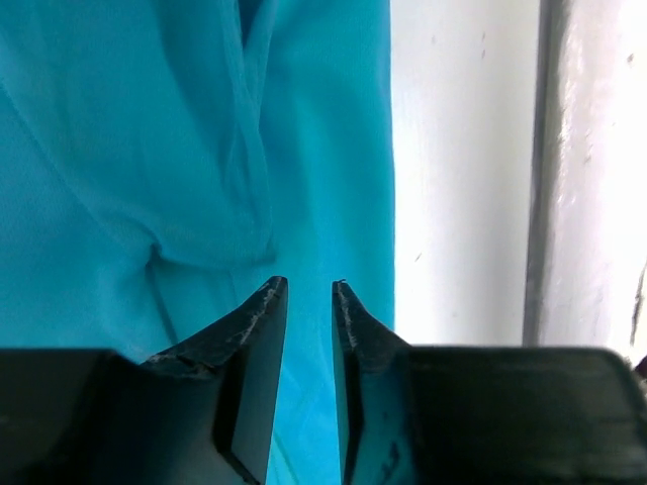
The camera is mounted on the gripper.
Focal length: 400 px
Input: For this image, determine the depth of point (589, 35).
Output: Around 7.9 inches
Input: depth from camera for point (645, 363)
Output: Around 12.9 inches
Input: From where this photo was taken, how far away is point (410, 336)?
Output: Around 9.1 inches
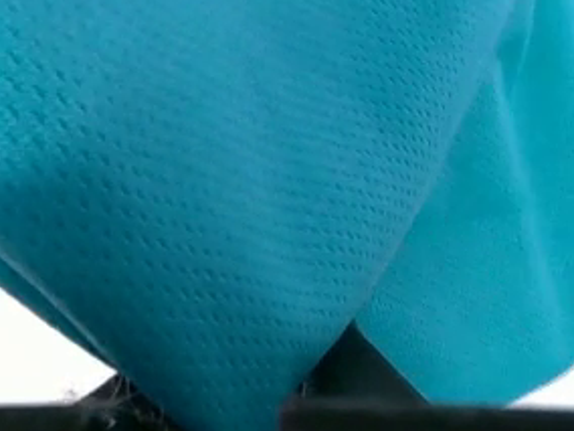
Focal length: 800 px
Input: For this image, determine the depth of point (285, 322).
Output: Around 3.5 inches
Input: depth from camera for point (429, 27)
Output: Around 4.6 inches
Input: From where this photo was taken, how far away is point (383, 168)?
Output: Around 4.2 inches
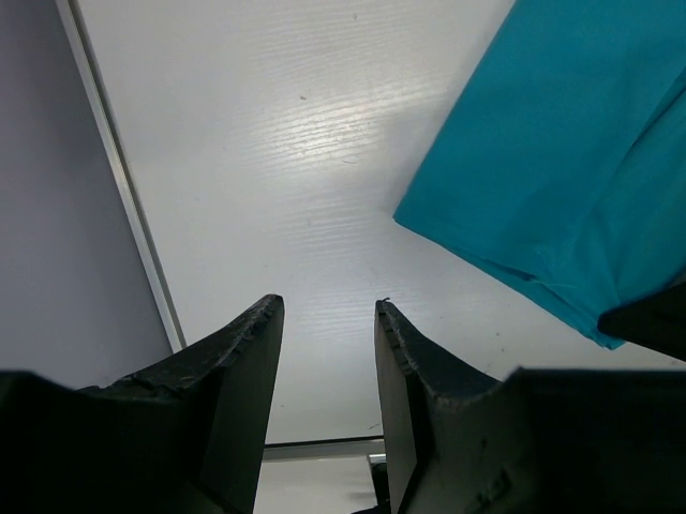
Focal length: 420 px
Input: For this image, determine the depth of point (158, 120).
Output: Around 12.8 inches
Input: depth from camera for point (530, 229)
Output: Around 12.2 inches
Input: From where this photo was taken, how far away is point (185, 216)?
Output: Around 13.6 inches
